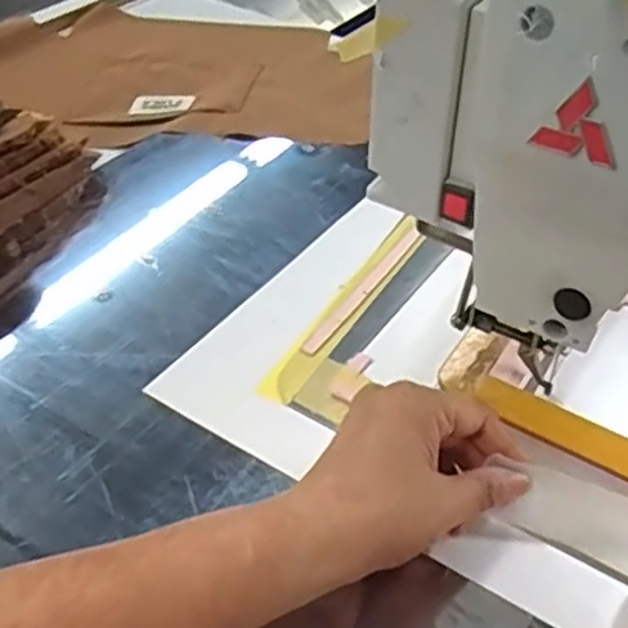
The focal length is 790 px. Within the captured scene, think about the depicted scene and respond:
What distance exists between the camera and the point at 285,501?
1.106 feet

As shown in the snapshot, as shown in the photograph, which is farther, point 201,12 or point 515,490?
point 201,12

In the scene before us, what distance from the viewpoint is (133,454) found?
450 mm

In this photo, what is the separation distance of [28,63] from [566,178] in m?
0.704

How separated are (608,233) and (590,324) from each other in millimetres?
57

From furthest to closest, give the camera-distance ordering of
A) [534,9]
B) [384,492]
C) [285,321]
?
[285,321] → [384,492] → [534,9]

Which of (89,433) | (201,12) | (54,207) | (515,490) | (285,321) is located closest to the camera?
(515,490)

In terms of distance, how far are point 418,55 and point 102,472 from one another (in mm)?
272

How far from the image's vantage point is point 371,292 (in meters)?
0.542

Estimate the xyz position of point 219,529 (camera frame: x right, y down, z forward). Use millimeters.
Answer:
(-37, 86, 324)

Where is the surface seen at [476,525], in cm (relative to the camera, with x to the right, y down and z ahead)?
(8.5, 11.1, 41.4)

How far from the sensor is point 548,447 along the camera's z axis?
16.79 inches

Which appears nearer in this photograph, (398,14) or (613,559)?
(398,14)

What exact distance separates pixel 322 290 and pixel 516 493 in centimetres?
21.0

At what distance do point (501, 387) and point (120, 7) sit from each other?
0.721 metres

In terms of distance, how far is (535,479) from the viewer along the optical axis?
1.312 feet

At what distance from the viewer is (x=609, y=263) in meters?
0.349

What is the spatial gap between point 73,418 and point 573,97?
31.9 centimetres

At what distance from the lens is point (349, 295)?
1.772ft

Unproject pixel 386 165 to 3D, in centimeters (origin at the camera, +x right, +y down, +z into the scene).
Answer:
(3.6, -7.4, 39.0)

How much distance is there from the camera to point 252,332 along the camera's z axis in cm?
51.5

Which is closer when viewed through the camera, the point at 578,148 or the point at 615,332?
the point at 578,148

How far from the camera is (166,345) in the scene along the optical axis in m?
0.509
